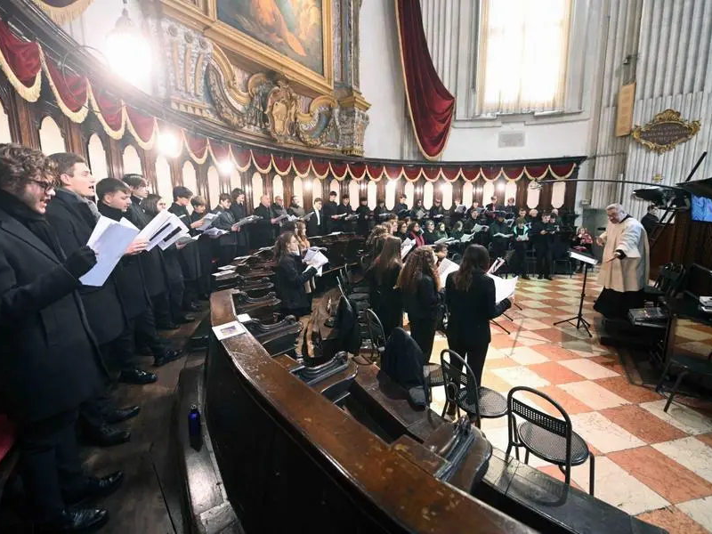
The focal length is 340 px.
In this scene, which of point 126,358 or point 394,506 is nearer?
point 394,506

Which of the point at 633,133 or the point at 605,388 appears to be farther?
the point at 633,133

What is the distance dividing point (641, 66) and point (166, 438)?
49.5 ft

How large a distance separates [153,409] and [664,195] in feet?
26.7

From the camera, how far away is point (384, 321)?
4.20 metres

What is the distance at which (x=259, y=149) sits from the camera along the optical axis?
27.6ft

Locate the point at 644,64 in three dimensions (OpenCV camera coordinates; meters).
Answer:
(8.72, -6.14, 10.93)

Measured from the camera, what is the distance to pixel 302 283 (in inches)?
168

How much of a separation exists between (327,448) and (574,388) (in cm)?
392

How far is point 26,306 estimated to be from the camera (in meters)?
1.25

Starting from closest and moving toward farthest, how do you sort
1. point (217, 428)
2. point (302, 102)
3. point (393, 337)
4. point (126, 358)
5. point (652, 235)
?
point (217, 428) → point (393, 337) → point (126, 358) → point (652, 235) → point (302, 102)

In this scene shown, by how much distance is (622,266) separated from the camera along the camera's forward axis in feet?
16.3

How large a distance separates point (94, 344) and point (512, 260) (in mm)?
10026

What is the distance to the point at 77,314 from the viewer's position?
156cm

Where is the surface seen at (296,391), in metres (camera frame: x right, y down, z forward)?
(-0.22, 0.45, 1.23)

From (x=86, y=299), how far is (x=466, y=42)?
15495 millimetres

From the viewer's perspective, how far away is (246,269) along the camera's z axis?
501 cm

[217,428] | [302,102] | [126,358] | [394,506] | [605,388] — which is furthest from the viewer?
[302,102]

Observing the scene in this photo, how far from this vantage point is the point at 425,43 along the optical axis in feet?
42.8

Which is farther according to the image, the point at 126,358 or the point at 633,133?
the point at 633,133

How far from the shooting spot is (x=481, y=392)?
113 inches

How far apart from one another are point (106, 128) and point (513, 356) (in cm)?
574

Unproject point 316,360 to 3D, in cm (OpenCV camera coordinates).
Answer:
(-42, 96, 352)
